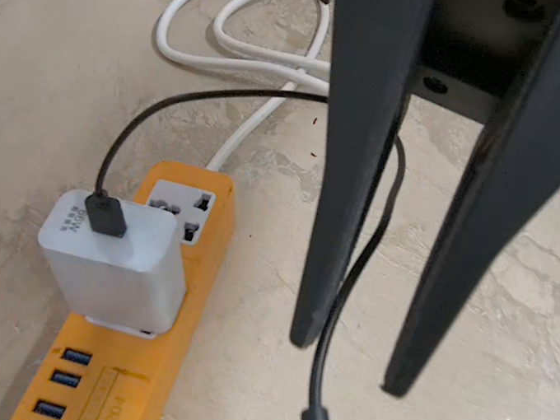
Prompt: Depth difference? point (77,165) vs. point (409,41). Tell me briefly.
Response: Around 0.254 metres, I think.

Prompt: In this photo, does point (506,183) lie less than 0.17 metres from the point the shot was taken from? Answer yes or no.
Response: Yes

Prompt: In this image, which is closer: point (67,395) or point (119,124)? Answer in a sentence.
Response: Point (67,395) is in front.

